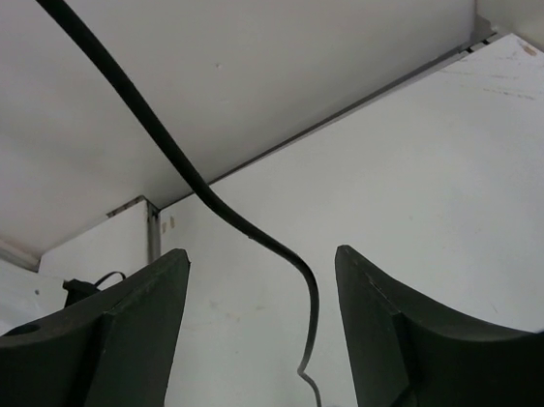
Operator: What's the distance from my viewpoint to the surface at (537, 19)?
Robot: 56.1 cm from the camera.
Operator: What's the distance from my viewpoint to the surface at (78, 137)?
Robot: 67.9 cm from the camera.
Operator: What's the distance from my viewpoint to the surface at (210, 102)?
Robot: 70.0 cm from the camera.
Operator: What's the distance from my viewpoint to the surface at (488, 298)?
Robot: 41.2 cm from the camera.
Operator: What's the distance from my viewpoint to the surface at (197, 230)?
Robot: 67.5 cm from the camera.
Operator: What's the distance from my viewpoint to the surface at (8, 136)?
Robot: 64.1 cm from the camera.
